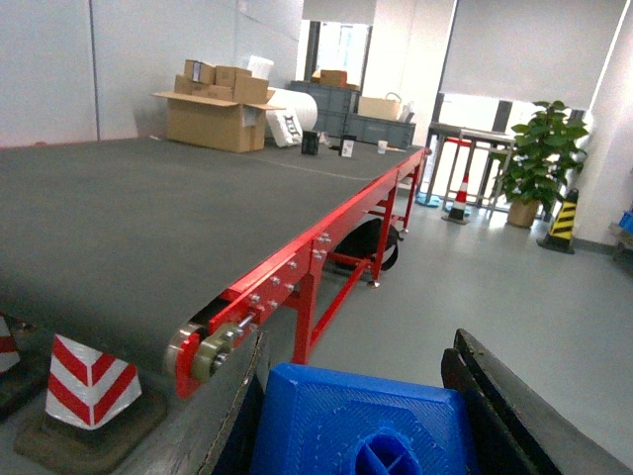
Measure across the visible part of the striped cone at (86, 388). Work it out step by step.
True span ≈ 25.5 cm
Edges: (50, 374), (129, 405)
Span in pixels = √((129 − 50)² + (405 − 374)²) = 85 px
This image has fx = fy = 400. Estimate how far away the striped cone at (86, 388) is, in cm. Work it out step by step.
Depth = focal length × true span / span in pixels = 400 × 25.5 / 85 = 120.0 cm
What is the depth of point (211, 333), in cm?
61.5
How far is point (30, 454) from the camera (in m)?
1.197
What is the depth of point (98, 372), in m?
1.179
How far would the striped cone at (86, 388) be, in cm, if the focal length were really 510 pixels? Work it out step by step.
Depth = focal length × true span / span in pixels = 510 × 25.5 / 85 = 153.0 cm
